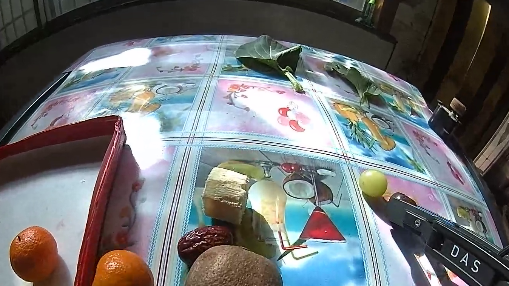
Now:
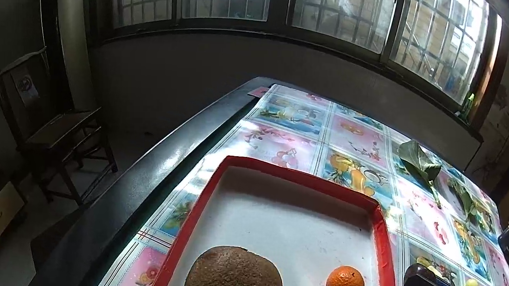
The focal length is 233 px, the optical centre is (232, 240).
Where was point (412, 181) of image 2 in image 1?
[250, 75]
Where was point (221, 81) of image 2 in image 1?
hidden
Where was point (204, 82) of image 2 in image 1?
hidden
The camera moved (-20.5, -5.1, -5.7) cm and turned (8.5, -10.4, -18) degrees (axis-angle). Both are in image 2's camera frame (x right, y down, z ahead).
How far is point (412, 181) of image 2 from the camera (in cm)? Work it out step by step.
Match in image 1: (250, 75)
Lens distortion: too large to triangulate
Depth by eye: about 33.3 cm
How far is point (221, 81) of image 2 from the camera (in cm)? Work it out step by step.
Match in image 1: hidden, so can't triangulate
Depth by eye: about 109.8 cm
